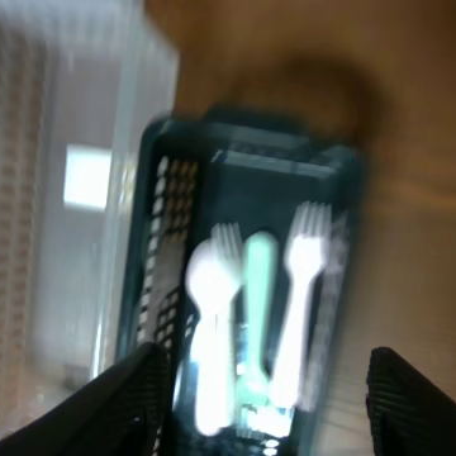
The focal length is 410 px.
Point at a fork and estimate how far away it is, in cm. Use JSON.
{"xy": [307, 246], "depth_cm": 29.7}
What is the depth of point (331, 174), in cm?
29.4
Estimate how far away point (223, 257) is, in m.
0.312
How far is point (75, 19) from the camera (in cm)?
26.4
